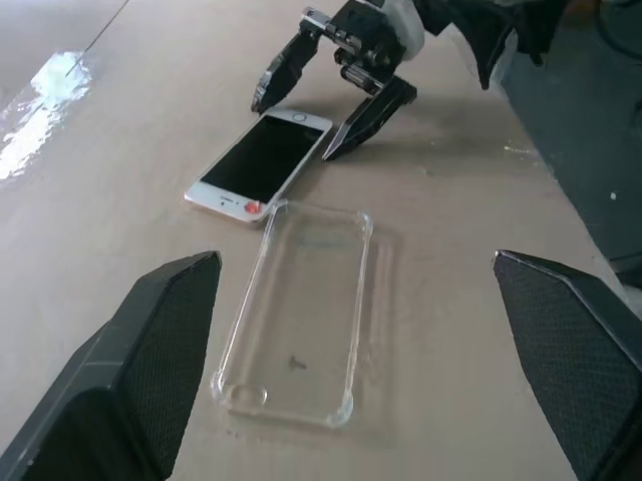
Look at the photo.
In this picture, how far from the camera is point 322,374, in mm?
185 mm
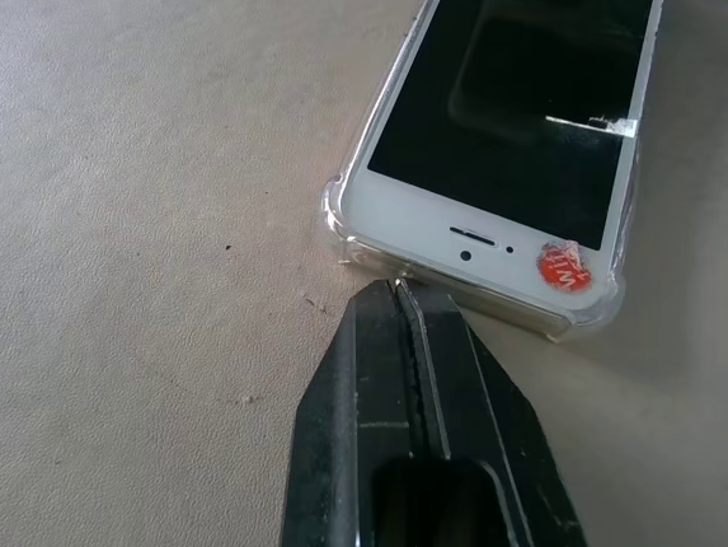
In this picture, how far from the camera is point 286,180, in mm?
116 mm
